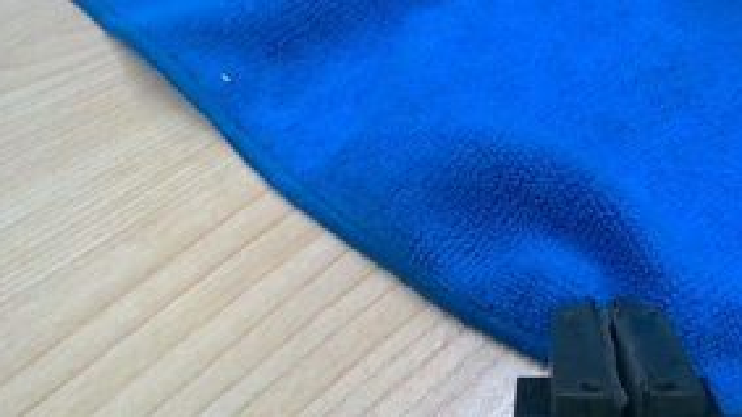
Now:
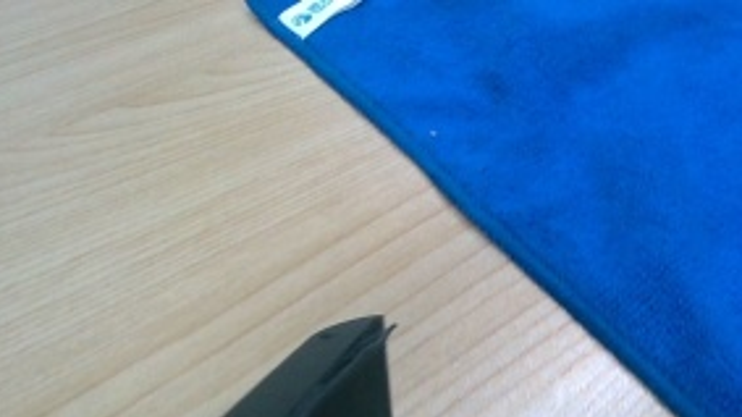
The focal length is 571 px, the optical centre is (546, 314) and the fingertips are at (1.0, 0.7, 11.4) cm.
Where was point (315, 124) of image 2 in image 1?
[130, 121]
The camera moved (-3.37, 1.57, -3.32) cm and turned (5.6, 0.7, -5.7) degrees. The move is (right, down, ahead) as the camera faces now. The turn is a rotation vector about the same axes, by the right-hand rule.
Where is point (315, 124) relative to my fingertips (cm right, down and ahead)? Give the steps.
In image 1: (130, 121)
Lens distortion: small
With the camera's turn undone = (130, 121) rotated by (-5.6, -0.7, 5.7) degrees = (150, 141)
Disparity in x = 150 - 315 = -165 px
Pixels from centre = 150 - 546 = -396 px
Depth = (focal length · move right - pixels from centre · move ahead) / disparity = (571 · (-3.37) - (-396) · (-3.32)) / (-165) = (-1924.27 - 1314.72) / (-165) = -3238.99 / (-165) = 19.6 cm
Right of the camera = (x - centre x) · depth / focal length = (315 - 546) · 19.6 / 571 = -7.9 cm
Down from the camera = (y - centre y) · depth / focal length = (124 - 314) · 19.6 / 571 = -6.5 cm
From the fingertips = (right, down, depth) - fingertips = (-7.9, -6.5, 19.6) - (1.0, 0.7, 11.4) = (-8.9, -7.2, 8.2) cm
If I closed now, would that point be between the fingertips? no
